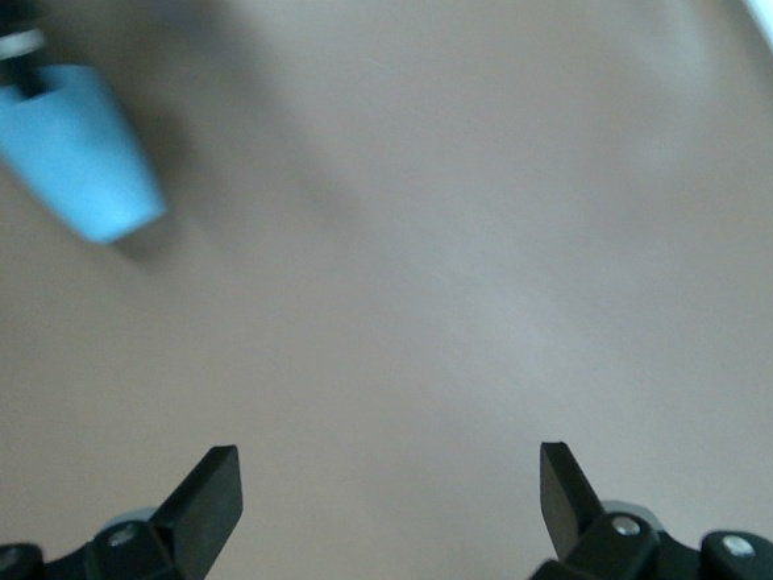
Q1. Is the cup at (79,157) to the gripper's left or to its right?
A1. left

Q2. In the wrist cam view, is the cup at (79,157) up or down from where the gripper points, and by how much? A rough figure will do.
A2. up 11 cm

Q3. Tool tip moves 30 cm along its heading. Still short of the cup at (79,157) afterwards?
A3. no

